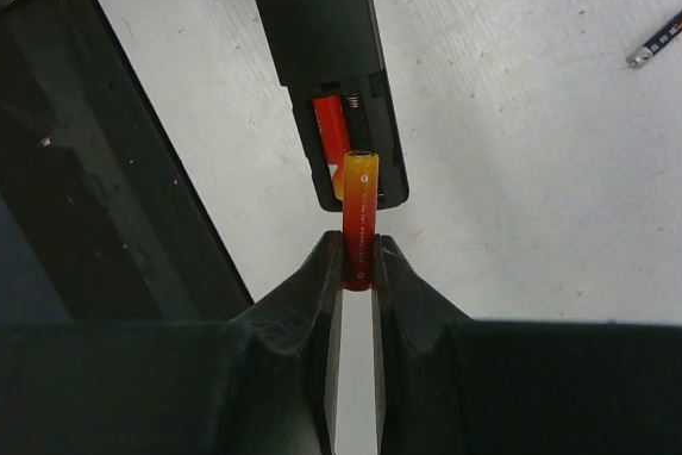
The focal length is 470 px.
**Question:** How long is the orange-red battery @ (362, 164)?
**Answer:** Probably 1.7 in.

